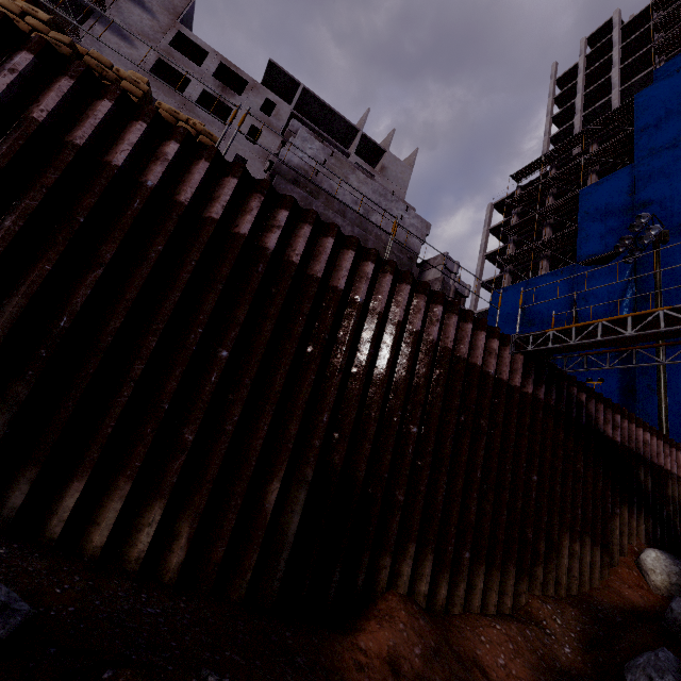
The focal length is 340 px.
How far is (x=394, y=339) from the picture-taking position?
7012mm

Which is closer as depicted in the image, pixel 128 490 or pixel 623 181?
pixel 128 490

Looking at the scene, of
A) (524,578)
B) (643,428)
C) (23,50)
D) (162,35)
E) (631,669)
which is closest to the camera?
(23,50)

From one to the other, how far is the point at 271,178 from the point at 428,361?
5.14m

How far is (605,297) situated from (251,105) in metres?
35.6

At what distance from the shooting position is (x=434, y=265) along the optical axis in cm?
908

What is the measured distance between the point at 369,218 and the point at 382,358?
3.52 m

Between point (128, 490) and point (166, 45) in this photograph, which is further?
point (166, 45)

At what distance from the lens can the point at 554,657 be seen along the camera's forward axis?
6.30 metres

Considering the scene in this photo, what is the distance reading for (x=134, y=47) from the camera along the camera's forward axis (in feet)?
95.6

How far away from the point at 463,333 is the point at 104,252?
23.6 ft

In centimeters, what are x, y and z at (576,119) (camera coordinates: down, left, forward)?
(-2770, -2957, 4272)

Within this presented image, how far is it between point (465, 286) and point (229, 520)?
751 centimetres

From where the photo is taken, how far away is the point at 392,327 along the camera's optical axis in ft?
23.4

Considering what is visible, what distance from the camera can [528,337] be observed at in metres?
8.83

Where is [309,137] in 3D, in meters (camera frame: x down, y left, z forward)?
(-4.60, 0.71, 7.73)

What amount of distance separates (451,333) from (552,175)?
36.4 meters

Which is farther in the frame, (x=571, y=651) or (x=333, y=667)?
(x=571, y=651)

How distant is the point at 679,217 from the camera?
2273 cm

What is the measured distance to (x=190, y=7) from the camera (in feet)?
108

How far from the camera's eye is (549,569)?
26.9 ft

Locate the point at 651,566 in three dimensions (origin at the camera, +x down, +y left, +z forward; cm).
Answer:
(601, -827, 905)

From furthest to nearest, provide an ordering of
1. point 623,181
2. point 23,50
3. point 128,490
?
point 623,181
point 23,50
point 128,490
